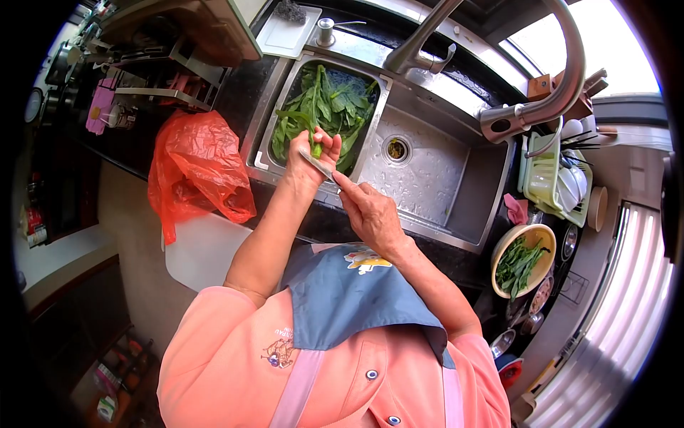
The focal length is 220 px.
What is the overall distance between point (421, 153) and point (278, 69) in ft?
1.829

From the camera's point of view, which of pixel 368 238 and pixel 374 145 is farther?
pixel 374 145

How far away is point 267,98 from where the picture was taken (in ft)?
1.504

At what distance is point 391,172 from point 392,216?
1.399ft

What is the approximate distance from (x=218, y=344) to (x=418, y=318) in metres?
0.215

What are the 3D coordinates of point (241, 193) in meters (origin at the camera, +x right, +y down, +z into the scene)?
(-0.252, -0.036, 0.484)

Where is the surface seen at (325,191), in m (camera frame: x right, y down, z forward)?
(-0.049, -0.039, 0.515)

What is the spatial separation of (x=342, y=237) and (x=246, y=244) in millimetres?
256

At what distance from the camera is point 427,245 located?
0.565 m

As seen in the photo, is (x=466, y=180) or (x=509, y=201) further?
(x=466, y=180)

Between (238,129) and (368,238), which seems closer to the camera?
(368,238)

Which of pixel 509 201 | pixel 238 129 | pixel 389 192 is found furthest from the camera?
pixel 389 192

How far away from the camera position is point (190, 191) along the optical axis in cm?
46.0

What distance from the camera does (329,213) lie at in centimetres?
52.6

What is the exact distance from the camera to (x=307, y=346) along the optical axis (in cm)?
19.0

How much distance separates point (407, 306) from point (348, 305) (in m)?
0.078

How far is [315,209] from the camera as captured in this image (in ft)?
1.697

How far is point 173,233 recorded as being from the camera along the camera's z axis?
46.4 centimetres

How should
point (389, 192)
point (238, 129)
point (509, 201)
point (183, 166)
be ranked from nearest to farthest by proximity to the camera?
point (183, 166) < point (238, 129) < point (509, 201) < point (389, 192)

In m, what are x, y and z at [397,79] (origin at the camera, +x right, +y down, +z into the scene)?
(0.141, -0.351, 0.508)

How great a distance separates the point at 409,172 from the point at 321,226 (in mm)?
408

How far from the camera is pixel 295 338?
199 millimetres

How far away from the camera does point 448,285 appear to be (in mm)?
349
